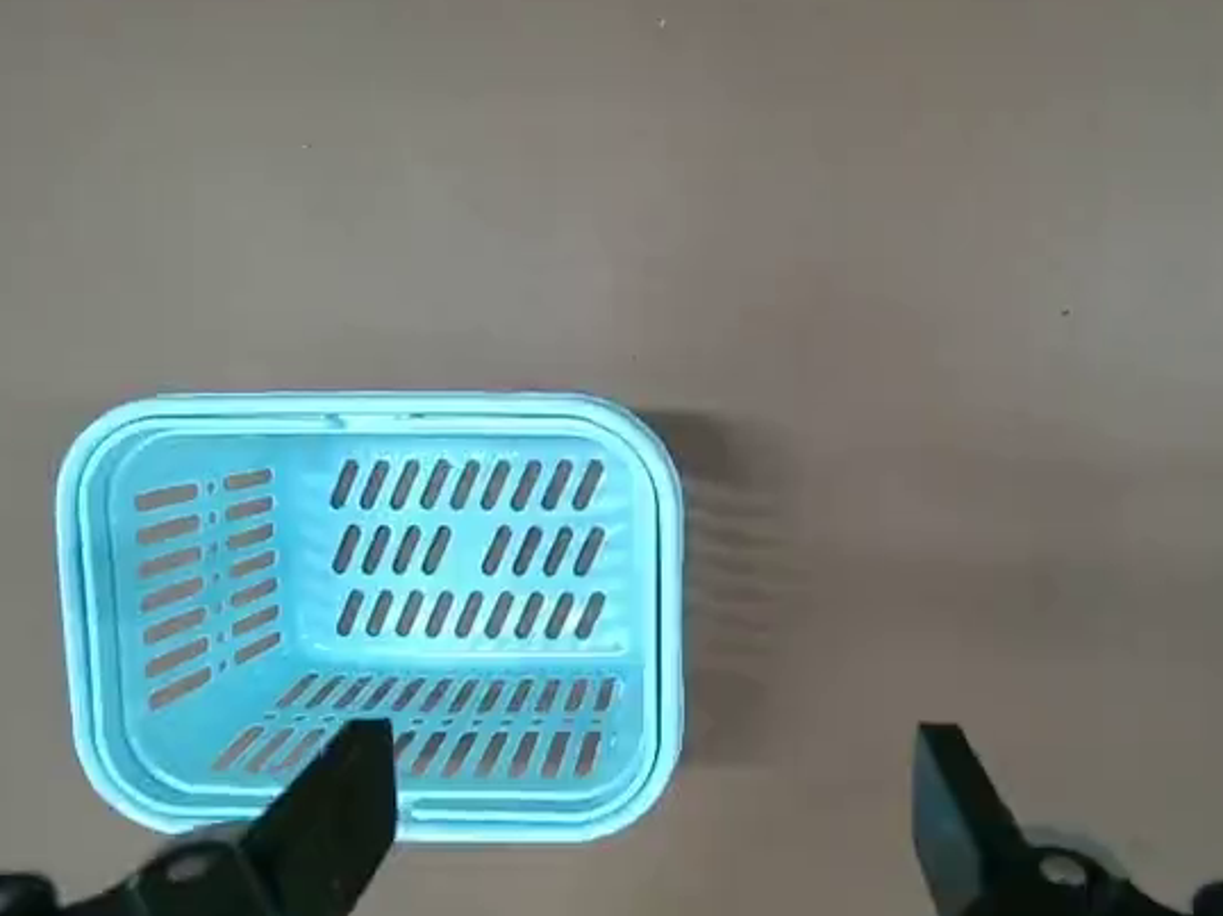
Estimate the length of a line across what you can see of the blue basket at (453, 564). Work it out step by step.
Real size ≈ 32.2 cm
Opposite edges: (64, 617), (678, 617)
Size in pixels = 678 - 64 = 614 px
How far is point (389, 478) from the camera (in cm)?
62.6
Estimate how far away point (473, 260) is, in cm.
61.2
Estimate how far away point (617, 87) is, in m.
0.597
